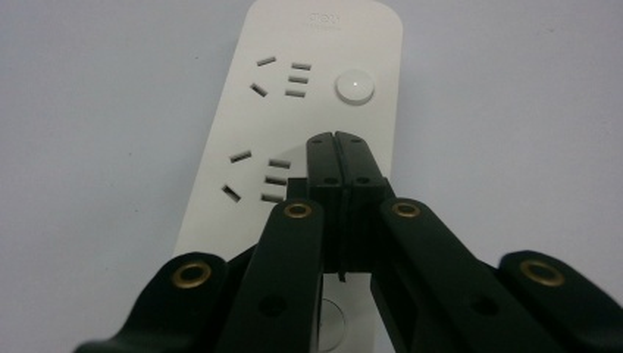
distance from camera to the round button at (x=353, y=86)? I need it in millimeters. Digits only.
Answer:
123
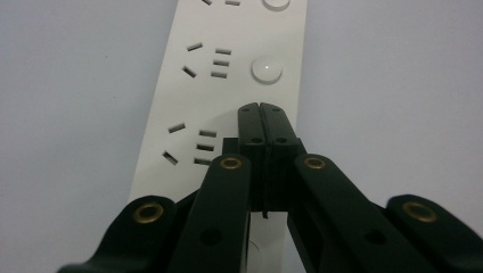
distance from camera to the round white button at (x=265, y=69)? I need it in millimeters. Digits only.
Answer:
119
